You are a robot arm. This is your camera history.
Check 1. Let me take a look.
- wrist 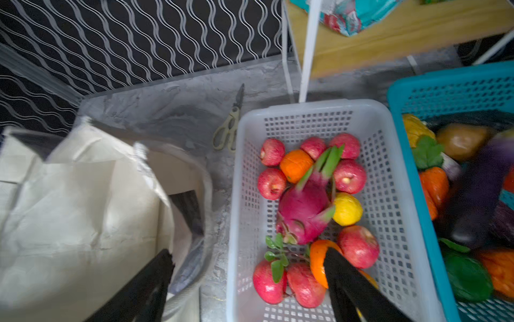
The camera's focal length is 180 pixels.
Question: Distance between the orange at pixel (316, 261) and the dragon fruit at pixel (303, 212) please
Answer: around 2.7 inches

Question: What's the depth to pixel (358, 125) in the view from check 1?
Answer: around 13.5 inches

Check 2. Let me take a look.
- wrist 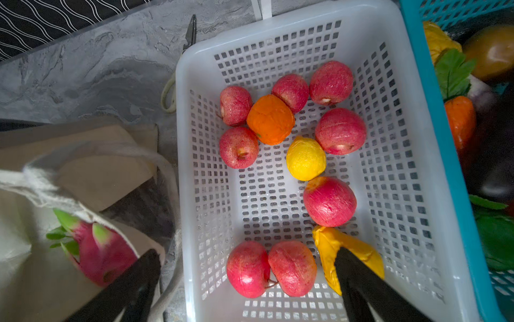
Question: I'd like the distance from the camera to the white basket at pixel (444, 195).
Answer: around 6.3 inches

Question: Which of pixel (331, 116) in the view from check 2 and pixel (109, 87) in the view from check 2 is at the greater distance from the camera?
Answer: pixel (109, 87) in the view from check 2

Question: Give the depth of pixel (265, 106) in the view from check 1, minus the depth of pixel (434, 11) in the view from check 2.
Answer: 9.7 inches

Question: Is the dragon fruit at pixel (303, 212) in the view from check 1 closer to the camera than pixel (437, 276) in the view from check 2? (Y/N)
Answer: N

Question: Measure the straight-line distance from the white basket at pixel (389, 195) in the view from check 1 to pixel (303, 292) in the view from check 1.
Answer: around 7.7 inches

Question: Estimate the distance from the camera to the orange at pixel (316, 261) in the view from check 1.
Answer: around 10.5 inches

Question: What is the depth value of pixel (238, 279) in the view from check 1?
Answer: around 11.1 inches

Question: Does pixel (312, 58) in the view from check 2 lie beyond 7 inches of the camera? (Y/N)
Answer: Y

